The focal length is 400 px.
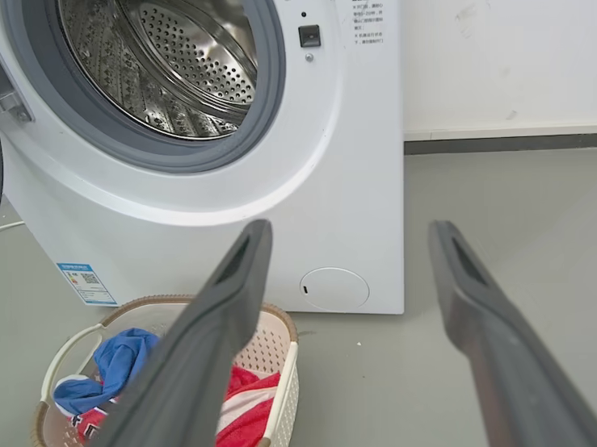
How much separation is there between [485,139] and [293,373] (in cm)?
85.1

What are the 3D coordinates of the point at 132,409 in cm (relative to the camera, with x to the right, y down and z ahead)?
(-2.6, 3.0, 6.8)

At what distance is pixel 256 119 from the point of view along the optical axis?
1.629 ft

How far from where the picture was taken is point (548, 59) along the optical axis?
881 millimetres

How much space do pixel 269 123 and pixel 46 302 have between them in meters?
0.695

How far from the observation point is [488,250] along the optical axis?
0.781 metres

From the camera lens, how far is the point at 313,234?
0.581 m

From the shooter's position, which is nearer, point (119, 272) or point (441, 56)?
point (119, 272)

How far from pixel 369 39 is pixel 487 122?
757 mm

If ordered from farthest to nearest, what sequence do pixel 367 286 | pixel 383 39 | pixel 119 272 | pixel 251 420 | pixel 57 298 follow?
1. pixel 57 298
2. pixel 119 272
3. pixel 367 286
4. pixel 251 420
5. pixel 383 39

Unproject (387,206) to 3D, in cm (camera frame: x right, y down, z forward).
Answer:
(11.7, -2.3, 52.3)

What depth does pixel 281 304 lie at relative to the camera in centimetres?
70.2

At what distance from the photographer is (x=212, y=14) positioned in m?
0.788

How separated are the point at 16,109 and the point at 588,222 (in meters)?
1.023

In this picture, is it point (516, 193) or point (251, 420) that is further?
point (516, 193)

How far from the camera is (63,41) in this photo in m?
0.561

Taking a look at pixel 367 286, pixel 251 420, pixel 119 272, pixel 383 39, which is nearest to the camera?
pixel 383 39

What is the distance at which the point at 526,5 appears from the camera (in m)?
0.822

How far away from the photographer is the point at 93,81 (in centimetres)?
61.4

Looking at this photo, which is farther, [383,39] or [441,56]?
[441,56]

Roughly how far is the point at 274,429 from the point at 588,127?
1.039 m

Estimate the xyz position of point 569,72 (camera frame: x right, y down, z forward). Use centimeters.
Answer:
(65.4, -36.7, 88.6)

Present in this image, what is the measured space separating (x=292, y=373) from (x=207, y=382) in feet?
1.415
